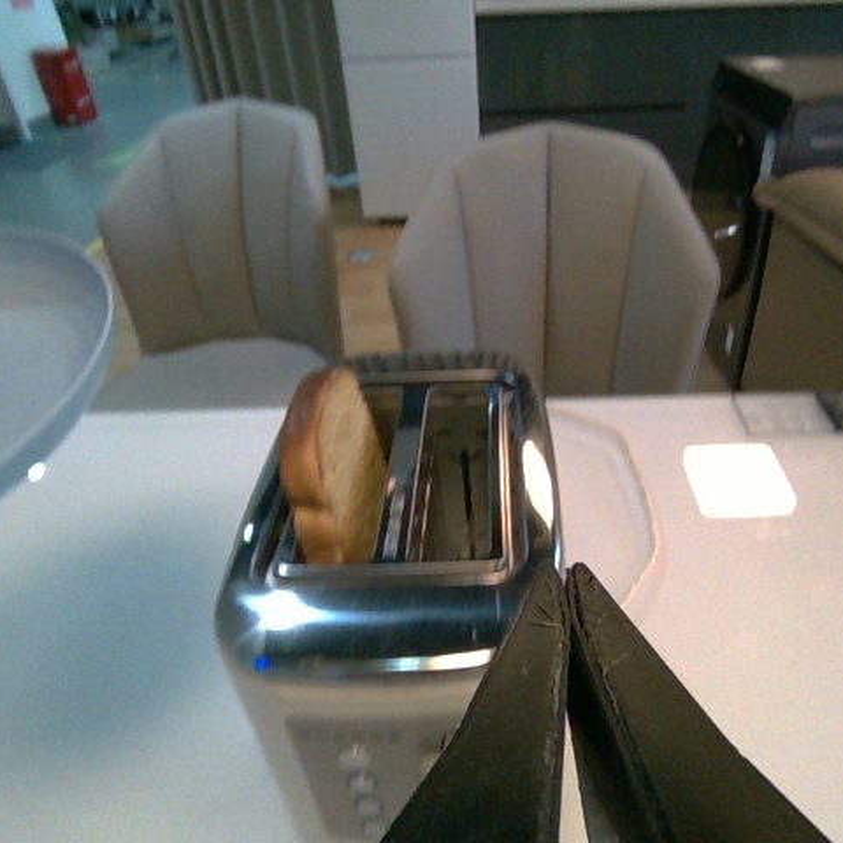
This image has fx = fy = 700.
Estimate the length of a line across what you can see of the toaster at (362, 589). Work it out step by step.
True span ~ 24.6 cm
Endpoints: (261, 743), (513, 364)
Apparent span = sqrt((513 - 261)**2 + (743 - 364)**2) = 455 px
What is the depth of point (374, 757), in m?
0.29
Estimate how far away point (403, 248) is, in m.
1.02
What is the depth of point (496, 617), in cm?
27.8
